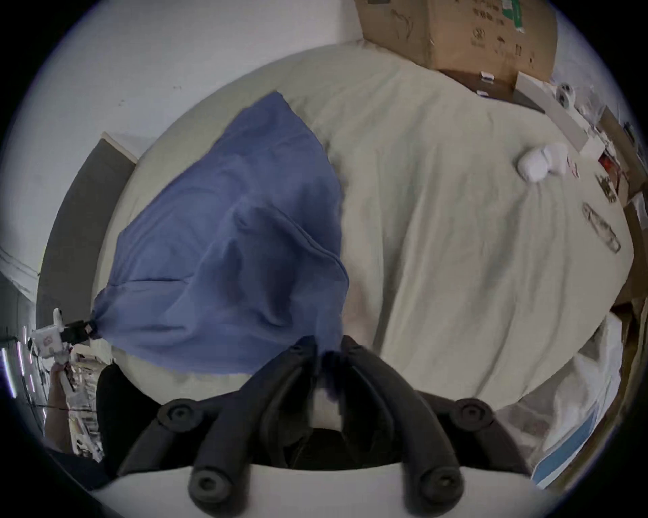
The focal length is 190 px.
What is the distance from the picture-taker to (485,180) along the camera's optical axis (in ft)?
0.50

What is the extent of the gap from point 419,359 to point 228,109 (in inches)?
26.13

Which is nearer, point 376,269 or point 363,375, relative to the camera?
point 363,375

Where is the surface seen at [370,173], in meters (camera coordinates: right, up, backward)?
(0.050, 0.092, -0.189)

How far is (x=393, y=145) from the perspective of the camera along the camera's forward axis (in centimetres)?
19.5

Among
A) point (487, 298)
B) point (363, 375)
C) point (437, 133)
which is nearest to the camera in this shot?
point (363, 375)

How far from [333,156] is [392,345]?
21.0 cm

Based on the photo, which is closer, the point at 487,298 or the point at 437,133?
the point at 487,298

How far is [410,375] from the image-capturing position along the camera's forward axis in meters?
0.12

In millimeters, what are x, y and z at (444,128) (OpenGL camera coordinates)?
(165, 178, -186)

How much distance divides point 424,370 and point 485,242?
12.8cm

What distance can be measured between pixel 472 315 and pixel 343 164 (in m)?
0.20

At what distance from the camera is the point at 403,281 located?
145 millimetres

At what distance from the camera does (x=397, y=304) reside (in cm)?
14.3

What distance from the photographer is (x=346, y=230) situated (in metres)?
0.17

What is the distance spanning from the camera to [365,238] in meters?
0.17

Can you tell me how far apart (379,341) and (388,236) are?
8.9cm

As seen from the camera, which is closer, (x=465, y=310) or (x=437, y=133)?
(x=465, y=310)

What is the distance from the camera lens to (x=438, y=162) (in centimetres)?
17.4

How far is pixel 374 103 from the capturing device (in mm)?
233

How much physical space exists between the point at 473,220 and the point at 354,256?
12.4 cm

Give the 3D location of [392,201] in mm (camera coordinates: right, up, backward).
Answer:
(66, 56, -173)

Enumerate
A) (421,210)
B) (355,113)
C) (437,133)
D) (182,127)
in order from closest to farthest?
(421,210) → (437,133) → (355,113) → (182,127)
